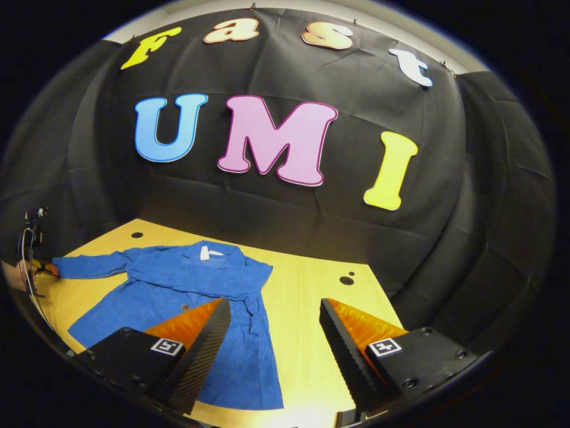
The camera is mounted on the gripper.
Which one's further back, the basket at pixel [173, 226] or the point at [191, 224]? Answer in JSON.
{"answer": null}
